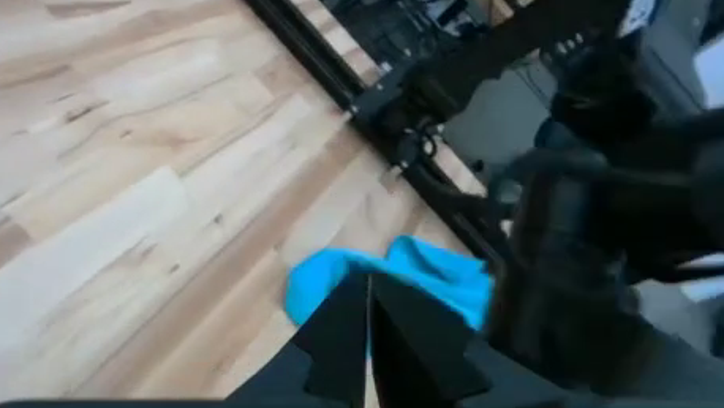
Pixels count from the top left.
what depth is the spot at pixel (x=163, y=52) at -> The spot at pixel (x=163, y=52) lies at roughly 22.0 inches from the camera.
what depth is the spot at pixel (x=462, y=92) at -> The spot at pixel (x=462, y=92) lies at roughly 26.4 inches from the camera.
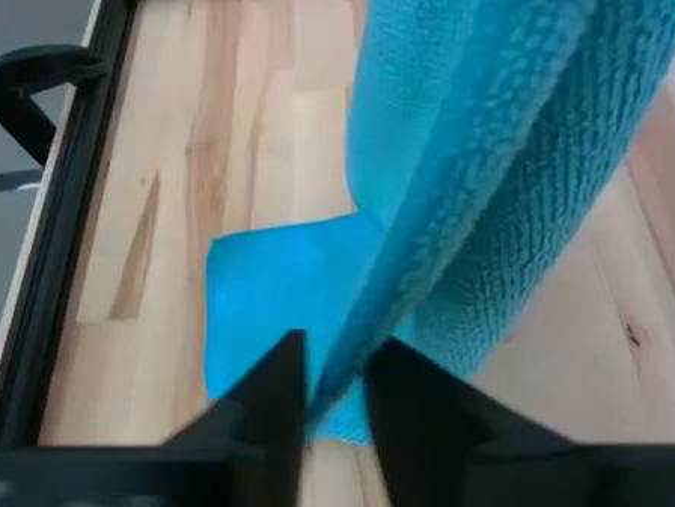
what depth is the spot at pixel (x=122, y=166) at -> The spot at pixel (x=122, y=166) lies at roughly 12.8 inches from the camera.
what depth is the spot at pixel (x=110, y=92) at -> The spot at pixel (x=110, y=92) lies at roughly 14.0 inches from the camera.
